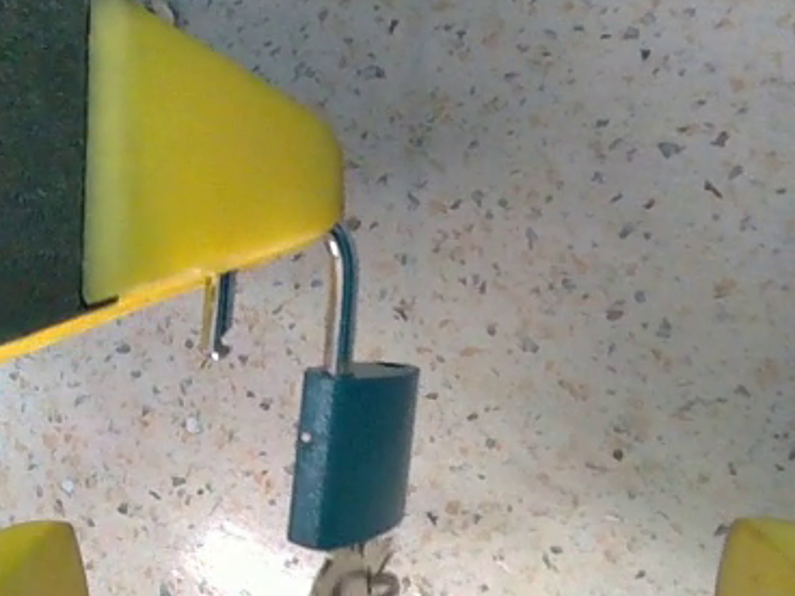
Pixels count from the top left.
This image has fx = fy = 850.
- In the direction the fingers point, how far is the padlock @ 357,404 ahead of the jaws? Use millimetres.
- Approx. 28 millimetres.
